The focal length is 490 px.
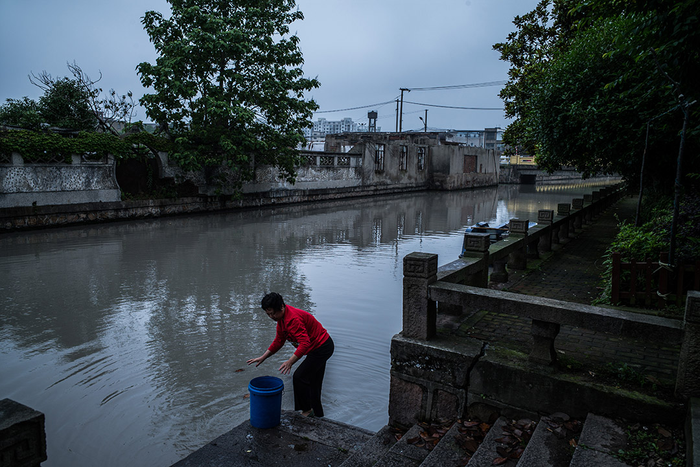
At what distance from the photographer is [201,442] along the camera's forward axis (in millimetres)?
4863

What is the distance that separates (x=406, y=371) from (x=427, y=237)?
13.5 m

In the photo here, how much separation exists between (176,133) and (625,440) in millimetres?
20844

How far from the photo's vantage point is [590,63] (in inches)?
444

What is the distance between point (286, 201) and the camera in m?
27.6

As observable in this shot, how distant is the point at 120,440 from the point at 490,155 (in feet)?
174

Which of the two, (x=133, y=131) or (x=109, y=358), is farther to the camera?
(x=133, y=131)

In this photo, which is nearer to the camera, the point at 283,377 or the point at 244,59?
the point at 283,377

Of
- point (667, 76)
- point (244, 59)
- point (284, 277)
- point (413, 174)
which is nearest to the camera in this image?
point (667, 76)

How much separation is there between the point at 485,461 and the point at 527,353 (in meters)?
1.15

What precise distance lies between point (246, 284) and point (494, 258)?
551 centimetres

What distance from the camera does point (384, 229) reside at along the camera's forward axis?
64.1ft

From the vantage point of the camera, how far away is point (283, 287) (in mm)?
10266

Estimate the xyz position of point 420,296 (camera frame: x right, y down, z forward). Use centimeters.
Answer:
(66, 59, 453)

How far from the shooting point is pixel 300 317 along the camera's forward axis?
4.88 m

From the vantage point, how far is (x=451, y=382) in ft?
14.2

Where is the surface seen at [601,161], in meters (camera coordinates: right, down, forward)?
(8.07, -2.31, 15.70)

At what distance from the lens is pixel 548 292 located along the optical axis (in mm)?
7500

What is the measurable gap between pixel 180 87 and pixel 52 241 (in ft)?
25.4

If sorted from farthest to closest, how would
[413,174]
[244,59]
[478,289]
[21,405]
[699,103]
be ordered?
[413,174]
[244,59]
[699,103]
[478,289]
[21,405]

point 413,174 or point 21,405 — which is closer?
point 21,405

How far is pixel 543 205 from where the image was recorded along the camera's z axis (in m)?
32.5

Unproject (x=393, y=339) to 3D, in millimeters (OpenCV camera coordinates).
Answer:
(414, 1001, 4629)
